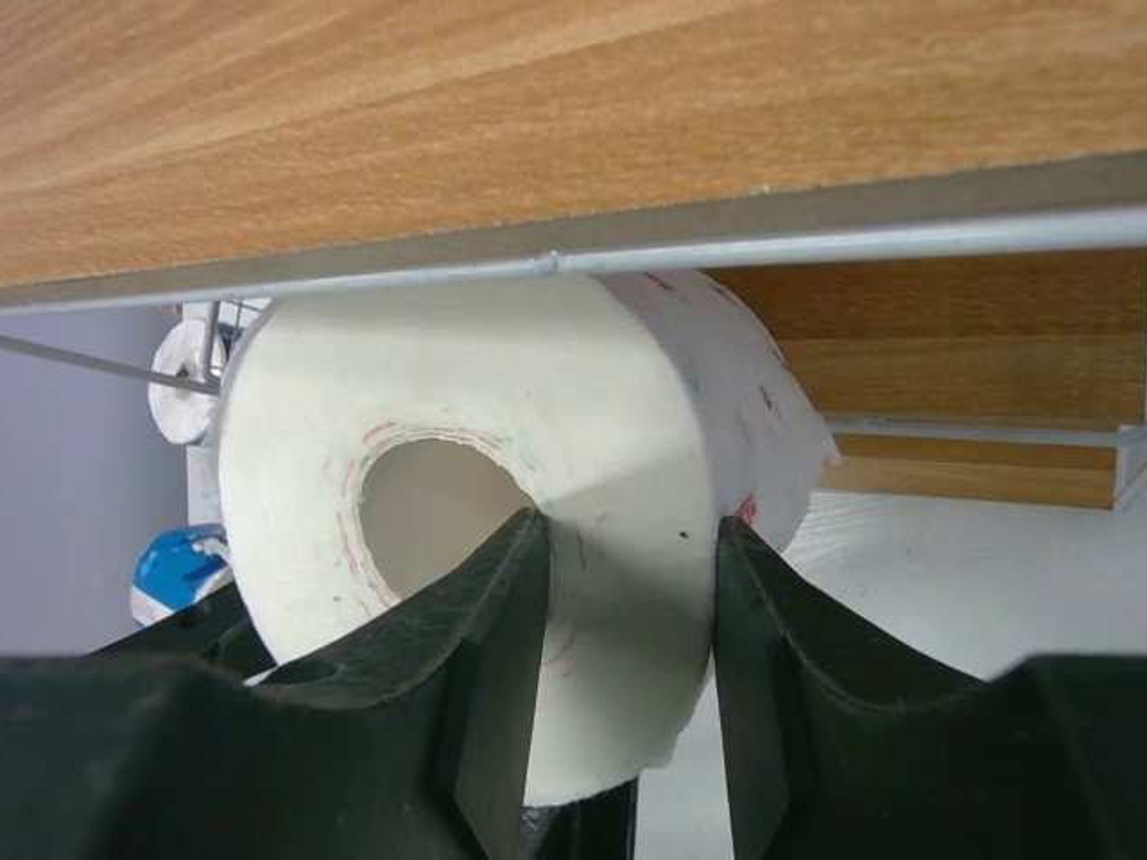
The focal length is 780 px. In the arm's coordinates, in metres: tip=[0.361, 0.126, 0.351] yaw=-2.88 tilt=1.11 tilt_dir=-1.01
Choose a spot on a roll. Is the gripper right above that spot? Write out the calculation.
Roll: pixel (594, 398)
Going straight down, the gripper lands at: (627, 524)
Gap right in the image ~ 0.007 m (measured parallel to the ground, though from here the point appears left of the landing spot)
Gap up in the image ~ 0.020 m
Image right, in the arm's axes = (cos(yaw), sin(yaw)) = (cos(-2.88), sin(-2.88)) = (-0.966, -0.259)
Image up, in the arm's axes = (-sin(yaw), cos(yaw)) = (0.259, -0.966)
Move = gap right * image right + gap up * image up = 0.007 * (-0.966, -0.259) + 0.020 * (0.259, -0.966) = (-0.002, -0.021) m
Goal = tip + move = (0.361, 0.126) + (-0.002, -0.021) = (0.359, 0.105) m
Length of the move = sqrt((-0.002)**2 + (-0.021)**2) = 0.021 m
Lined up (within 0.02 m)? 0.021 >= 0.02, so no
